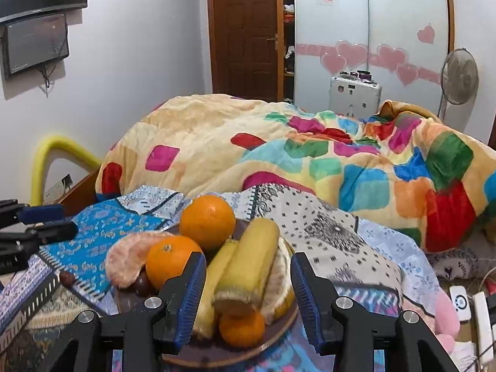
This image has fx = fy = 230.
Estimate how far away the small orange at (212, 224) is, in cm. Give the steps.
Real span ≈ 5.8 cm
Edges: (187, 206), (229, 236)
Span in the image = √((229 - 187)² + (236 - 206)²) = 52 px
Distance from the camera = focal length · real span / span in the image = 230 · 5.8 / 52 = 25.7 cm
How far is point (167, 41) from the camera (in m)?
1.674
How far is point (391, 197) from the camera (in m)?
0.423
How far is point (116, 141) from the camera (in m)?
1.427
